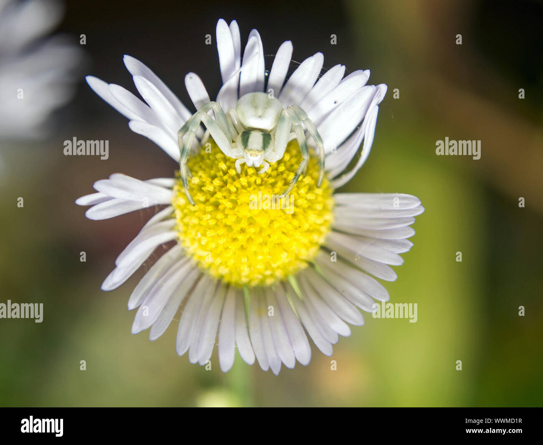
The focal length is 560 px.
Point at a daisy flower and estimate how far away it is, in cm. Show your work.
Location: (239, 220)
Opposite edges: (233, 22), (274, 372)
Size in the image = √((274 − 233)² + (372 − 22)²) = 352 px
Actual size ≈ 2.2 cm
Depth = focal length × actual size / size in the image = 560 × 2.2 / 352 = 3.5 cm
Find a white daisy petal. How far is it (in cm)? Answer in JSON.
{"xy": [376, 212], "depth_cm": 3.7}
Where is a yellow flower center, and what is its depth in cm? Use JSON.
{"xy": [252, 217], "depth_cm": 3.4}
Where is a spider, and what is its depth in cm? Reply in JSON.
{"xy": [251, 135], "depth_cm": 3.4}
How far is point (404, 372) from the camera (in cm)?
4.1
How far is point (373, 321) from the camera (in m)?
0.041
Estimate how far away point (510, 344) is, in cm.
4.2
